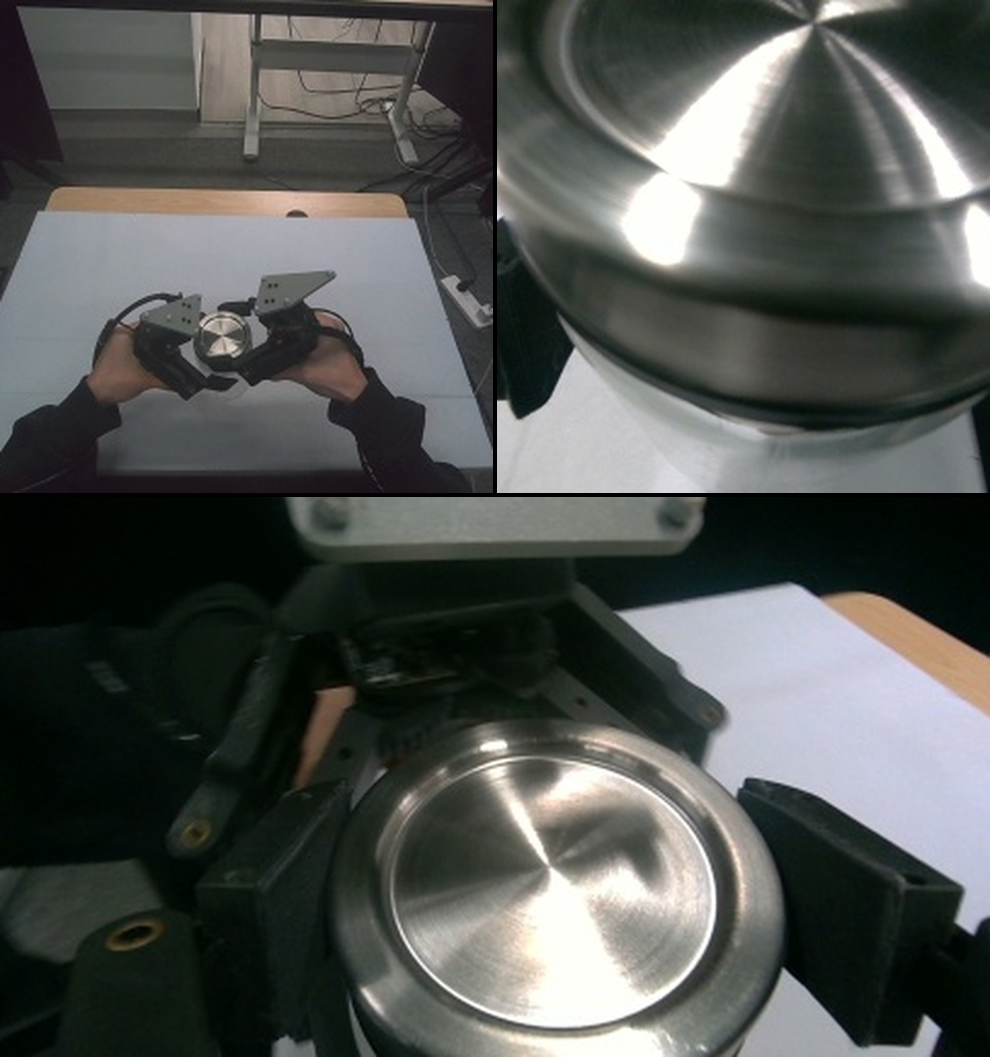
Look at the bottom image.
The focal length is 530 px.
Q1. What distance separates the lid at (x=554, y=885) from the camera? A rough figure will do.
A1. The camera is separated from the lid at (x=554, y=885) by 8 cm.

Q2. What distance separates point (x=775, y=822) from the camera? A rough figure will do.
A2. The camera is separated from point (x=775, y=822) by 9 cm.

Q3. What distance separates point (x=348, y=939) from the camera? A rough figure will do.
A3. The camera is separated from point (x=348, y=939) by 7 cm.

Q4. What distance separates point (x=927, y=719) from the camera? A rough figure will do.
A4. The camera is separated from point (x=927, y=719) by 39 cm.

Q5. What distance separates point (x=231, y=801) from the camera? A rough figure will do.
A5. The camera is separated from point (x=231, y=801) by 11 cm.

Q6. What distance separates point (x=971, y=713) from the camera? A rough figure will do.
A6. The camera is separated from point (x=971, y=713) by 39 cm.

